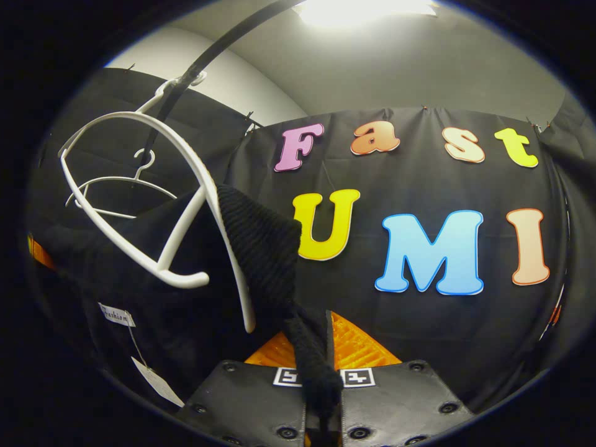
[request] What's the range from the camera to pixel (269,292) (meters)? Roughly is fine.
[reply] 0.10m from the camera.
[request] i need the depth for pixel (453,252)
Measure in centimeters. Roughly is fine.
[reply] Approximately 45cm.
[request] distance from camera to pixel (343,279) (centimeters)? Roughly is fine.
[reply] The depth is 62cm.
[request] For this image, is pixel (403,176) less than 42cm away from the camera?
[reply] No
